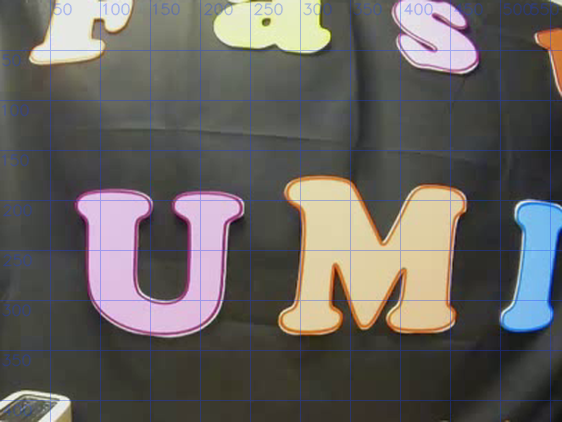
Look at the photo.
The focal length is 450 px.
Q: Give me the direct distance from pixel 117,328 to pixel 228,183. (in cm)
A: 34.9
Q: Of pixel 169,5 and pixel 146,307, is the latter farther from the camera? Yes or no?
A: no
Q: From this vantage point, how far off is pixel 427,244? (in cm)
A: 76.8
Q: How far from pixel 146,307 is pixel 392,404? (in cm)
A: 49.6
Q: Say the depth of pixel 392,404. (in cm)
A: 73.4
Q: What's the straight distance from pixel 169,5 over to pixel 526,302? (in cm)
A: 95.8
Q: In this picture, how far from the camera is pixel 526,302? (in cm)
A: 75.5
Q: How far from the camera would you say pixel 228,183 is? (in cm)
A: 75.3
